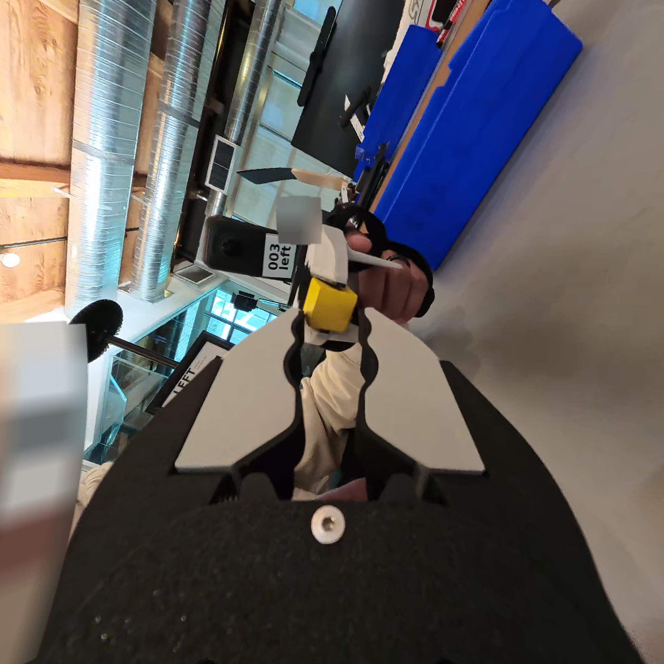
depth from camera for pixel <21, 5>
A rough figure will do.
1.89 meters
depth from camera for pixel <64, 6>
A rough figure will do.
1.88 meters
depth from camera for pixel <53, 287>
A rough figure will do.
3.11 meters
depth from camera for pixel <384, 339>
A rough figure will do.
0.10 meters
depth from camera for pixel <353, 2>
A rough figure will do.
2.92 meters
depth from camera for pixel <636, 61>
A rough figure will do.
0.21 meters
